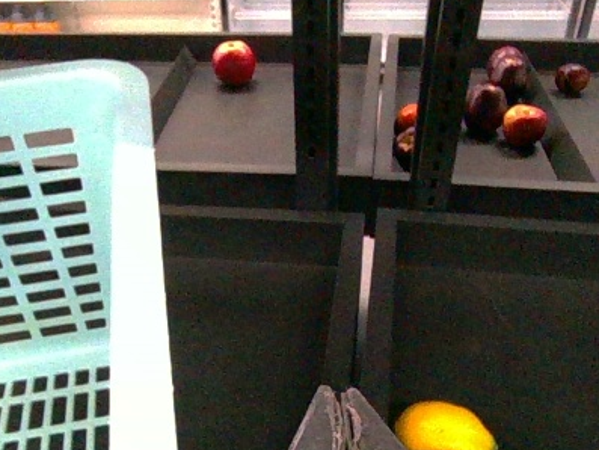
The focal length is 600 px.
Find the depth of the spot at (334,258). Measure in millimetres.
795 mm
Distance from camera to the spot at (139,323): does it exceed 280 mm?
no
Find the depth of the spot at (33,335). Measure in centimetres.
39.6 cm
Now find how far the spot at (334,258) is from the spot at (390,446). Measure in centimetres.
71.6 cm
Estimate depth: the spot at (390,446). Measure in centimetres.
8.0 cm
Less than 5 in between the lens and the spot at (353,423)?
yes
